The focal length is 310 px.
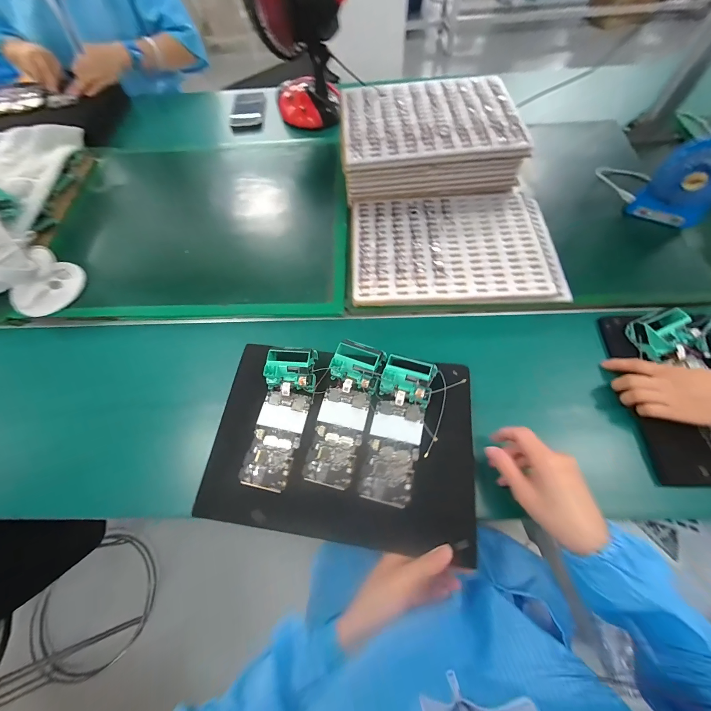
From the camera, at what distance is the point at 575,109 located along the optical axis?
0.806m

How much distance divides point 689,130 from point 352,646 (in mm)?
1100

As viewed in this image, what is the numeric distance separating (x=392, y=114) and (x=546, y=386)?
23.44 inches

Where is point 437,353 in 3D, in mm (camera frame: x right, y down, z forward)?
(196, -4, 737)

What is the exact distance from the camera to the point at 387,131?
54.7 cm

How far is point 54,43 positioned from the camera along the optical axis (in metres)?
0.775

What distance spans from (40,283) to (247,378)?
400mm

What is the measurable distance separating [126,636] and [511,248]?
144.4 centimetres

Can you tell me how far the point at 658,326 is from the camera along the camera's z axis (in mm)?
468

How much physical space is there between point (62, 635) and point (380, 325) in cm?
131.3

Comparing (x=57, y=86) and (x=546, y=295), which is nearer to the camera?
(x=546, y=295)

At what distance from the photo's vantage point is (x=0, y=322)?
0.522 meters

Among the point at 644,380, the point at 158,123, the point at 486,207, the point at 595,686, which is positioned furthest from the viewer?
the point at 158,123

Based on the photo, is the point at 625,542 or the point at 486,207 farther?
the point at 486,207

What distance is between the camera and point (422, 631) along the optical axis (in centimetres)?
32.9

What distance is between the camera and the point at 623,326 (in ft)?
1.526

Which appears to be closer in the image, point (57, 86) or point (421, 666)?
point (421, 666)

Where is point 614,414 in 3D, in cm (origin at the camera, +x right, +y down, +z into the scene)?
(36.0, 8.2, 42.8)

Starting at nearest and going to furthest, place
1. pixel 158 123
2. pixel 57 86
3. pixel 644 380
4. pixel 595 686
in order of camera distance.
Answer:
pixel 595 686 → pixel 644 380 → pixel 57 86 → pixel 158 123

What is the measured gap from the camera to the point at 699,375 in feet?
1.217

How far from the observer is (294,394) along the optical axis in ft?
1.480

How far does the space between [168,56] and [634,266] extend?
126.4cm

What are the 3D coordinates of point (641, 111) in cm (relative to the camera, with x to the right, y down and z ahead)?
(65.4, -55.8, 70.3)
